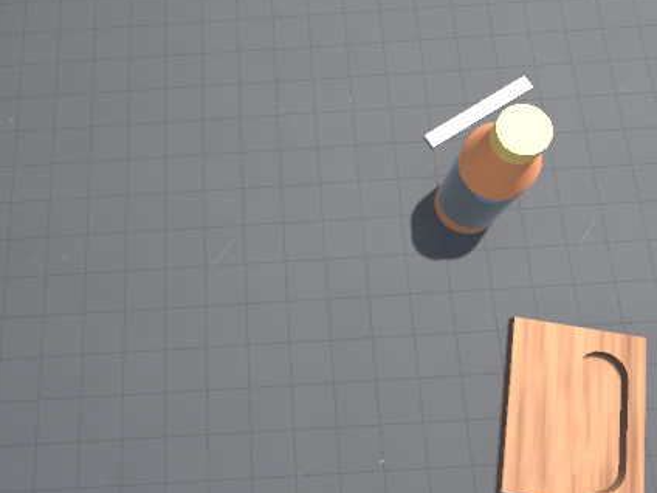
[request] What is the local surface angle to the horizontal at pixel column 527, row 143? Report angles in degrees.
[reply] 0
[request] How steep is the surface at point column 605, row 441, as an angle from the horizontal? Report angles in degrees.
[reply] 0
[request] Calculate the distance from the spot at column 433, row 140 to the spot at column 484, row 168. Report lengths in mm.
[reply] 114
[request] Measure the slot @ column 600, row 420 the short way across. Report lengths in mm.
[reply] 34
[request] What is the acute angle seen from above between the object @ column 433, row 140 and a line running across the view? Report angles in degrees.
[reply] 32
